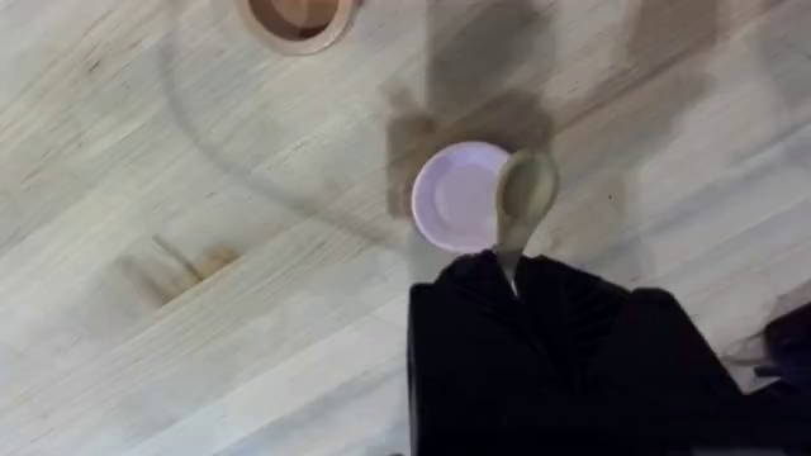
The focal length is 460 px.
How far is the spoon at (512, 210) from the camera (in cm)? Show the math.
Real size ≈ 2.1 cm
Edges: (496, 202), (539, 224)
Size in the image = √((539 - 496)² + (224 - 202)²) = 48 px
Depth = focal length × real size / size in the image = 460 × 2.1 / 48 = 20.1 cm
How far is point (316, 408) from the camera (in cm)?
39.4
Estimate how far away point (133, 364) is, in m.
0.36
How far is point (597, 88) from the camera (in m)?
0.30
